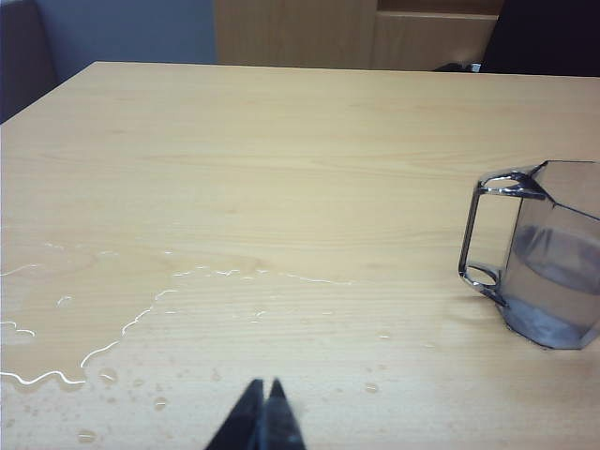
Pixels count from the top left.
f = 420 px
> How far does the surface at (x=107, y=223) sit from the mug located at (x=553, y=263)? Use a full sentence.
The 3D distance between the mug located at (x=553, y=263) and the surface at (x=107, y=223) comes to 34.7 centimetres.
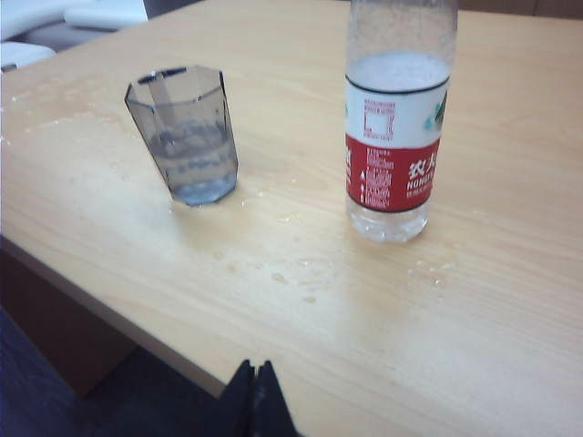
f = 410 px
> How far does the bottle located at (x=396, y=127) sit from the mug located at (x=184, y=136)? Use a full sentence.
The 3D distance between the mug located at (x=184, y=136) and the bottle located at (x=396, y=127) comes to 17.1 centimetres.
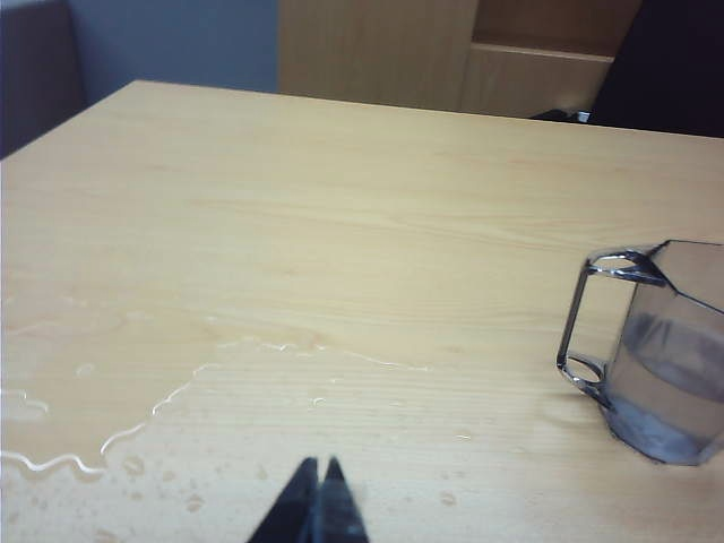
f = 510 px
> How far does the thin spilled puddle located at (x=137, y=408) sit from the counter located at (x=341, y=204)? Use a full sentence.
The 3D distance between the counter located at (x=341, y=204) and the thin spilled puddle located at (x=137, y=408) comes to 29.9 centimetres.
